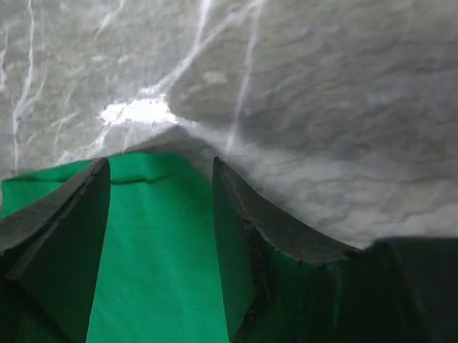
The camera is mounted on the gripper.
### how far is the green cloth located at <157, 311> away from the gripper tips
0.087 metres

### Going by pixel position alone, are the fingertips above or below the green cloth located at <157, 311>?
above

